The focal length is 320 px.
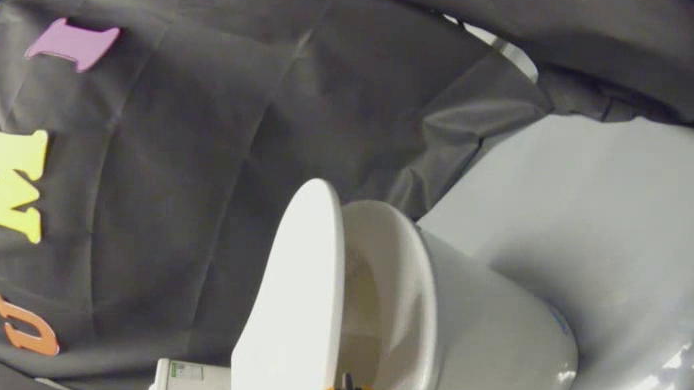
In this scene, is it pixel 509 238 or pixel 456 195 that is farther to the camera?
pixel 456 195

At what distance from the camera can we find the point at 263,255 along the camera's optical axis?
1.028m

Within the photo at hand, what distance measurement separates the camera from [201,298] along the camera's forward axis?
992 millimetres

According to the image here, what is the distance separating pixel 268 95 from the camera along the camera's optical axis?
2.854ft

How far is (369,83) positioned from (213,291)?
90.9cm

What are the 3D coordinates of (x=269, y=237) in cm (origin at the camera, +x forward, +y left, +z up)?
(101.5, 25.1, -15.1)

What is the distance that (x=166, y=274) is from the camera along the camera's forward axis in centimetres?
92.5

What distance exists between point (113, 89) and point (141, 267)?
2.185ft

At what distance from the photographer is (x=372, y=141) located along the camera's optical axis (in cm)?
95.9

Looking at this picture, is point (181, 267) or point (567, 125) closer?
point (567, 125)

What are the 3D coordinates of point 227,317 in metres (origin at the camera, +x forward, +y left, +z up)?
(1.045, 0.447, -0.496)

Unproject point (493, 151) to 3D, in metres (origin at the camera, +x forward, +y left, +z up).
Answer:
(0.839, -0.405, 0.159)

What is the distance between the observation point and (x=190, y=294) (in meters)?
0.975

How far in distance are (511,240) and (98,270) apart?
122.7cm

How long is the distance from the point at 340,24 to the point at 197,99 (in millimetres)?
448

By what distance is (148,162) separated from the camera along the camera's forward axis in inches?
31.96

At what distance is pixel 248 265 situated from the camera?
1018mm

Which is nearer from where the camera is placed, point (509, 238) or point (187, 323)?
point (509, 238)

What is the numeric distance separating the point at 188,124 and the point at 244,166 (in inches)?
8.99

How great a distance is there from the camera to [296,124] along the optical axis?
0.924 m

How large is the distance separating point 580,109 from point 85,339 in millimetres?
1814
